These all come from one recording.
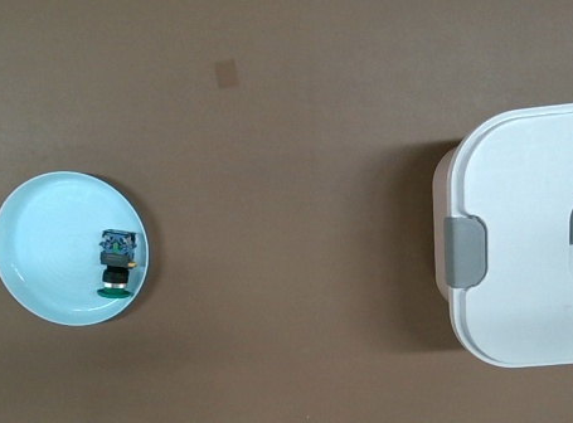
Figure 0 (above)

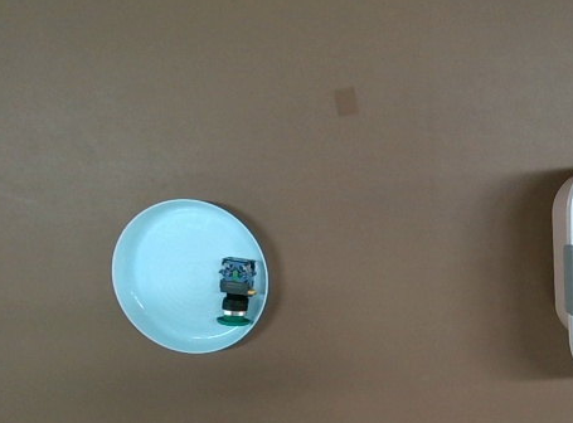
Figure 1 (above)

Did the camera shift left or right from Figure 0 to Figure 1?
left

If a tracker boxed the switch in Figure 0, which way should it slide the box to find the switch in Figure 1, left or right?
right

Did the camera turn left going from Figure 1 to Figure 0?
no

